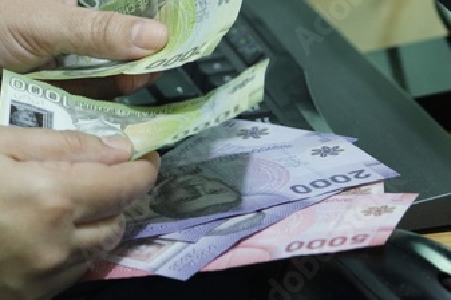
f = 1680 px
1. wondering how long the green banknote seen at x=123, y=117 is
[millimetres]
113 millimeters.
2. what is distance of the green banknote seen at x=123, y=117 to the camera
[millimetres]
742 millimeters.
